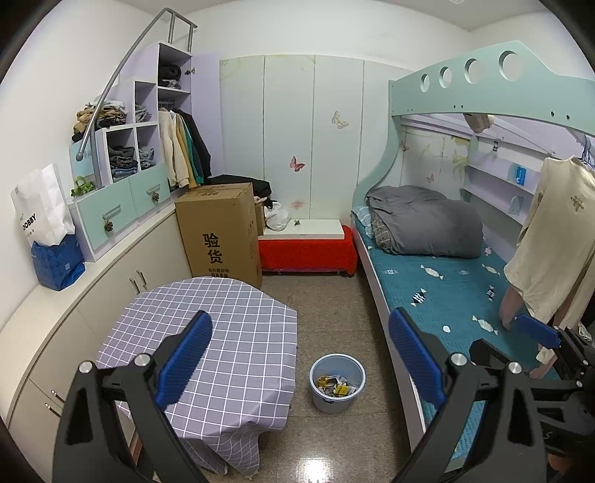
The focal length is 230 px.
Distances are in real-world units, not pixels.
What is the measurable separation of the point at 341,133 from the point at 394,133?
45.2cm

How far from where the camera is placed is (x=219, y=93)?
1.504 m

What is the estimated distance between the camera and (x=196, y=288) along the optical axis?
0.725m

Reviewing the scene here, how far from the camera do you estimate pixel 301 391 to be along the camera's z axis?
3.451 feet

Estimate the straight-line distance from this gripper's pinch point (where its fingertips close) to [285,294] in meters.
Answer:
1.673

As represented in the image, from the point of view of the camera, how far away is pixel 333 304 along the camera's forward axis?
165.2 centimetres

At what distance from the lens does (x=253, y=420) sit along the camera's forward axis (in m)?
0.366

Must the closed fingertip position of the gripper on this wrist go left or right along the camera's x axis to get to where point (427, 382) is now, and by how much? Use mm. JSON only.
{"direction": "right", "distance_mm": 51}

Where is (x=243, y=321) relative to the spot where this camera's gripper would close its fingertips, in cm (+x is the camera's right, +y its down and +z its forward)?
(-15.5, 17.0, 47.3)

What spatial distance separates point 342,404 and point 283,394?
599 mm

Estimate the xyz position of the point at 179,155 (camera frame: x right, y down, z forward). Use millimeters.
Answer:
(-795, -622, 1279)

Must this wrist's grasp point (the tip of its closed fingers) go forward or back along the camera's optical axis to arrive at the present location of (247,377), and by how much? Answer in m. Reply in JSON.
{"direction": "forward", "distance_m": 0.320}

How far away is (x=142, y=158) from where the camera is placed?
107.2 centimetres

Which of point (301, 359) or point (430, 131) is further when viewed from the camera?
point (430, 131)

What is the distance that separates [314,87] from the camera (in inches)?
58.71

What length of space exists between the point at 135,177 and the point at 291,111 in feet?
4.144

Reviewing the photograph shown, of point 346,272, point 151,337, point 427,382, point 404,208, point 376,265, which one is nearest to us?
point 427,382

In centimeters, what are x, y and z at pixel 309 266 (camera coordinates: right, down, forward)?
(8.0, 15.0, 187.1)

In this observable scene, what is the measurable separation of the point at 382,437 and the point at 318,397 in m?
0.411

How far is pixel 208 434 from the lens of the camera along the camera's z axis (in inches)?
12.45

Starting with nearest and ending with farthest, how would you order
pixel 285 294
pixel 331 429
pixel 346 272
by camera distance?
pixel 331 429
pixel 285 294
pixel 346 272

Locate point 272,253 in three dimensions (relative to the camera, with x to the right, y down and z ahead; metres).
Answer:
(-0.218, 0.039, 1.809)

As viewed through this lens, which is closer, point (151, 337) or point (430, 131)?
point (151, 337)

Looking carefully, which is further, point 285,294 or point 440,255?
point 285,294

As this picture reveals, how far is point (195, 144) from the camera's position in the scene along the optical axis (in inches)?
58.17

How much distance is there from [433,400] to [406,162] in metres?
2.084

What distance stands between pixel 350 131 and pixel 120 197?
169.2cm
